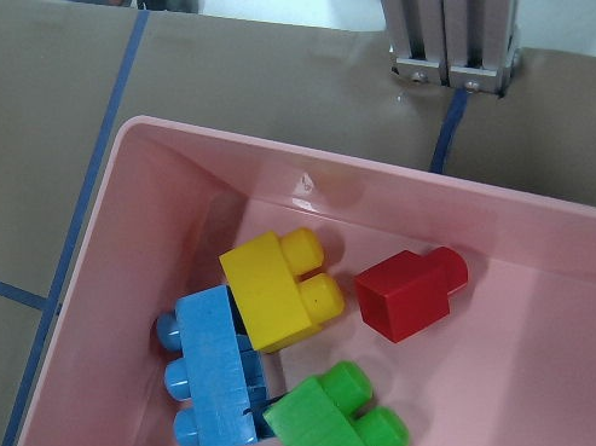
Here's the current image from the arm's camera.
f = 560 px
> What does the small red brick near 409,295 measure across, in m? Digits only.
0.044
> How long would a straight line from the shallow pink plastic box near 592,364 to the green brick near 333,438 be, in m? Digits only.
0.142
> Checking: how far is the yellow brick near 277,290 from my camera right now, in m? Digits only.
0.327
